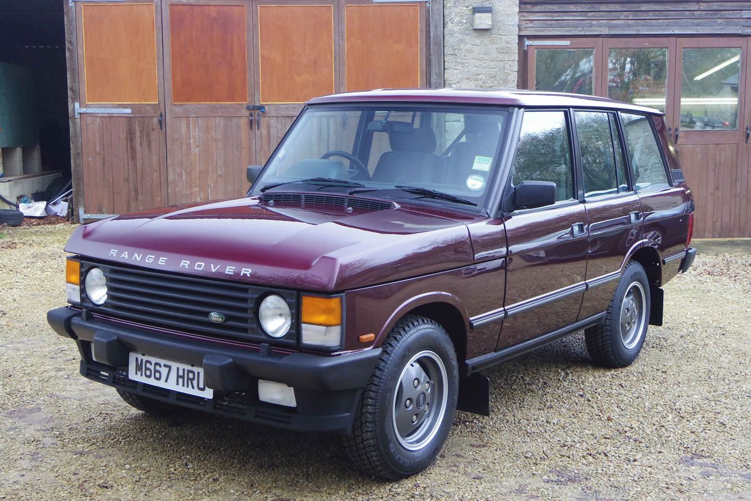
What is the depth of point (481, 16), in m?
10.922
